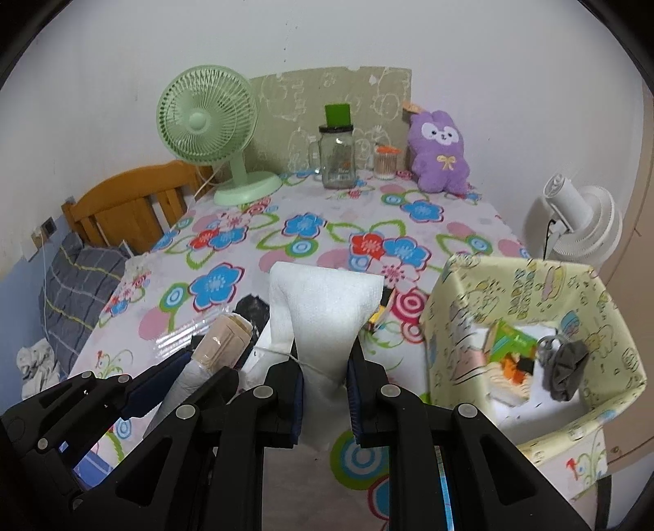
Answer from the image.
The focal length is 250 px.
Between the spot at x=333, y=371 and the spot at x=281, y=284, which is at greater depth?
It would be the spot at x=281, y=284.

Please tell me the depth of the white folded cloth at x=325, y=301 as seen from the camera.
About 11.3 cm.

